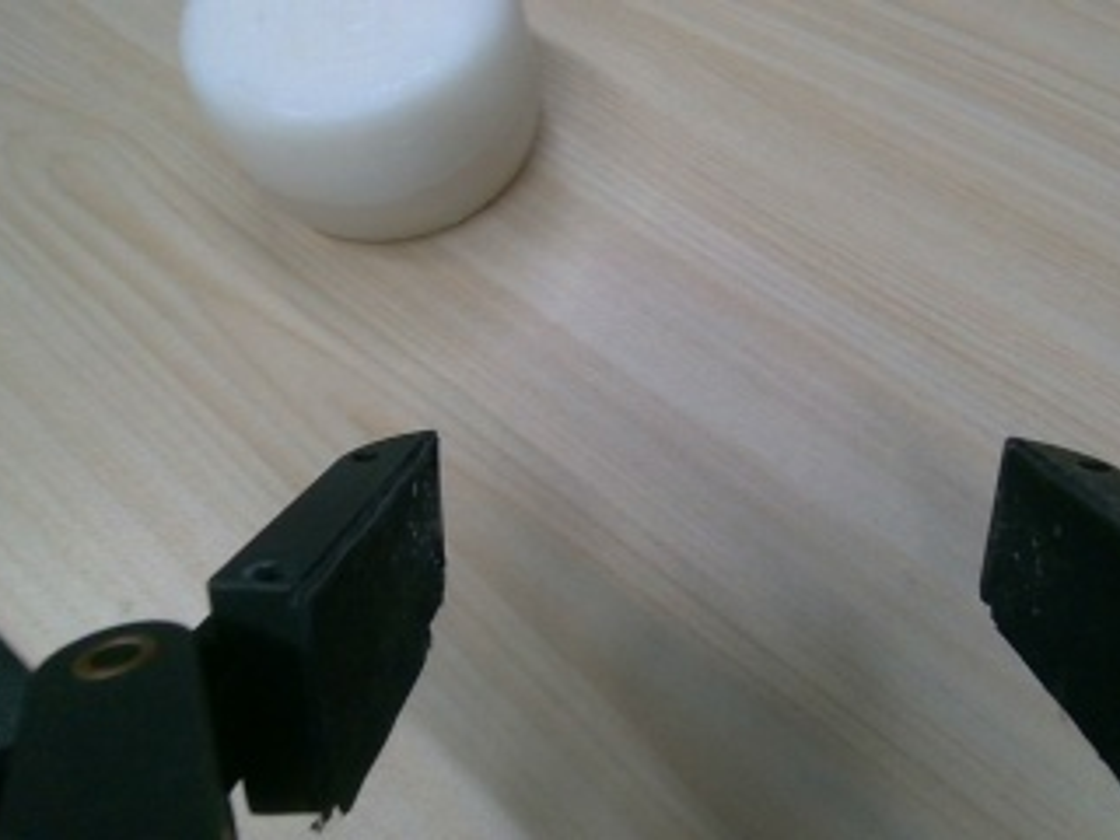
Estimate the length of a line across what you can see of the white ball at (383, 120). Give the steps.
Physical size ≈ 6.0 cm
Endpoints: (211, 120), (537, 120)
Size in pixels = 537 - 211 = 326 px
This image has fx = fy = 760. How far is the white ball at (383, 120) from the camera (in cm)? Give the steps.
Depth = focal length × physical size / size in pixels = 760 × 6.0 / 326 = 14.0 cm
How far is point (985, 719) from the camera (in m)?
0.13
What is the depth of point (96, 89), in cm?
18.4
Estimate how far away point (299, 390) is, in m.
0.15
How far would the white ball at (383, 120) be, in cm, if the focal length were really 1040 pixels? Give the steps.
Depth = focal length × physical size / size in pixels = 1040 × 6.0 / 326 = 19.1 cm
